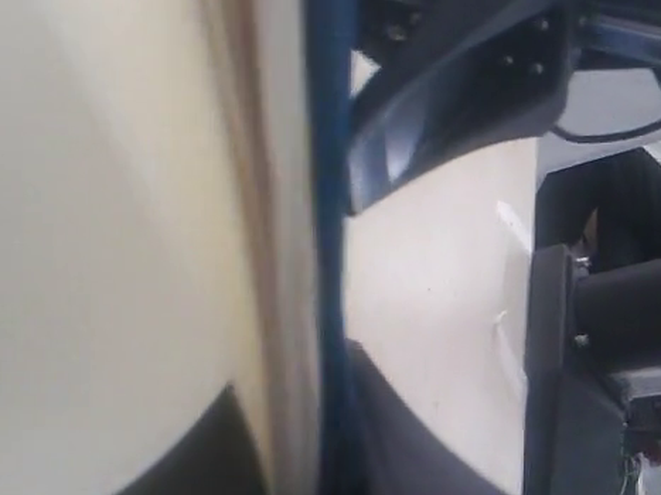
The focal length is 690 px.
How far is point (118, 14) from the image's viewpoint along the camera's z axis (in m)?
0.271

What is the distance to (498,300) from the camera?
1.519 feet

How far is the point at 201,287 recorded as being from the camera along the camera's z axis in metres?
0.263

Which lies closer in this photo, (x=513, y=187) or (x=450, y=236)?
(x=450, y=236)

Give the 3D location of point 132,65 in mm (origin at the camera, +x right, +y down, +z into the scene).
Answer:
(-77, -71, 269)

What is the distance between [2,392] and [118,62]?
0.429 feet

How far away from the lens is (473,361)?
41.2 centimetres

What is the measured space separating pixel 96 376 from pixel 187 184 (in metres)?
0.087

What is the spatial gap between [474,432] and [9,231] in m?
0.275

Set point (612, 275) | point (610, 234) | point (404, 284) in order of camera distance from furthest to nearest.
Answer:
point (610, 234) → point (612, 275) → point (404, 284)

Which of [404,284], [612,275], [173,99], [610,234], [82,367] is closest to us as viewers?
[82,367]

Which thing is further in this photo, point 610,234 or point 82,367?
point 610,234

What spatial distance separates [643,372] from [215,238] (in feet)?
1.104

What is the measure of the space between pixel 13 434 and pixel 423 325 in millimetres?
233

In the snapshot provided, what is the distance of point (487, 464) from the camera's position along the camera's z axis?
0.394 meters

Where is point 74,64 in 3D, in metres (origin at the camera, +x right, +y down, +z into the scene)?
(-0.092, -0.066, 0.248)

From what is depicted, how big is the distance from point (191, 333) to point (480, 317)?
0.763 ft

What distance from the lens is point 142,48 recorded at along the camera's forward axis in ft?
0.905

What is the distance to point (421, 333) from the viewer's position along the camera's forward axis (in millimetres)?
377

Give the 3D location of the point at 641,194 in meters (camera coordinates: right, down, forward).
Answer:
(0.727, -0.124, 1.656)

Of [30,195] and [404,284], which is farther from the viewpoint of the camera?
[404,284]

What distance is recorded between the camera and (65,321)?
0.217m

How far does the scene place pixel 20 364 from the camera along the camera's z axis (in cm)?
20.2
